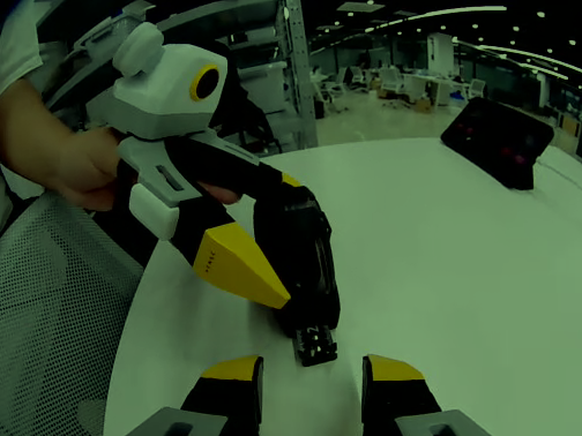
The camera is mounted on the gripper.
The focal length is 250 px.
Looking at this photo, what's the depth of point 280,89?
1.128 m.
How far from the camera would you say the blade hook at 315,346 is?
0.150 m.
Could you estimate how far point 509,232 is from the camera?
0.202 m.
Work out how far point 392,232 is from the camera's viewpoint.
0.251 m.
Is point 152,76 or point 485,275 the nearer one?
Point 152,76.
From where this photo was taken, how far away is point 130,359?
0.168 m.
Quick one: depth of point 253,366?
0.091 m.
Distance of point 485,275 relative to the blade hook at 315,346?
0.170 m.
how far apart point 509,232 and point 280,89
1.187 m.
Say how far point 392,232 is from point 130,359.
0.305 m.
